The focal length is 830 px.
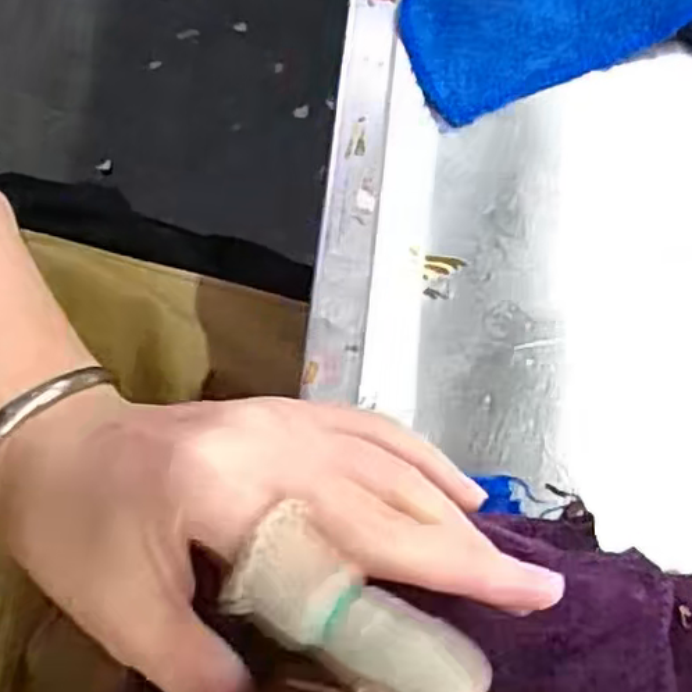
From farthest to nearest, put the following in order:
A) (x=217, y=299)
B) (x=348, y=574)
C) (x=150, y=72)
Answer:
(x=150, y=72), (x=217, y=299), (x=348, y=574)

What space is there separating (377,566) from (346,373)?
106 millimetres

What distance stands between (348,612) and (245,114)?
0.969 meters

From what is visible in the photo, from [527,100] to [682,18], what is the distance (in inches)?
3.15

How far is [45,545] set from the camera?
0.850ft

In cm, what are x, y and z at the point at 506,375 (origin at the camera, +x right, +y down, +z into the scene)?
(6.5, 1.1, 33.3)

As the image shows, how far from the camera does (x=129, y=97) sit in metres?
1.117

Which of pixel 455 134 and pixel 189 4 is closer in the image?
pixel 455 134

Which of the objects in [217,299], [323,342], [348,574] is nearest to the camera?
[348,574]

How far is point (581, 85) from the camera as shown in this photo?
1.163 ft

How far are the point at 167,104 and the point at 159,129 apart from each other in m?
0.037

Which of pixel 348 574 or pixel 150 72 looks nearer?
pixel 348 574

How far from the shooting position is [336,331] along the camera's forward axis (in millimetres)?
332

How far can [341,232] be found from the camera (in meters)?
0.340

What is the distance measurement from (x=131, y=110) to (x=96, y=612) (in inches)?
38.22

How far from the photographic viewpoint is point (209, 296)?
0.476 metres

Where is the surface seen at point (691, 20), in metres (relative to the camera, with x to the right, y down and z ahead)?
(0.156, -0.147, 0.345)

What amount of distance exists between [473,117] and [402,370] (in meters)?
0.116

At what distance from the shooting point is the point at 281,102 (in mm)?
1092

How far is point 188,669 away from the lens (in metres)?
0.254

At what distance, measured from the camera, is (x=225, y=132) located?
1.099 m

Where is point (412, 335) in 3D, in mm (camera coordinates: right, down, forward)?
(28, -5, 337)

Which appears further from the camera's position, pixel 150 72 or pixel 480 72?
pixel 150 72
